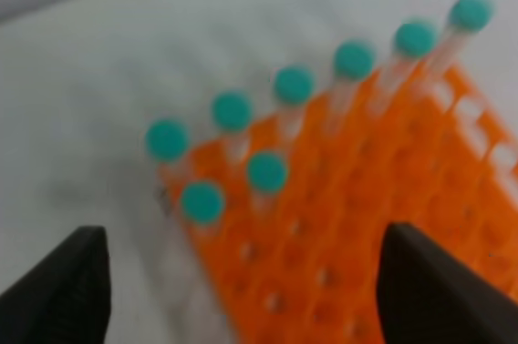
1. Find the distance between the test tube @ (355, 56) and the camera. Use millimetres. Leave out the unit.
288
2. Compute the lateral displacement of the test tube @ (355, 56) from the center of the fingertips. Use millimetres. Leave out the unit. Use signs: + is left.
-62
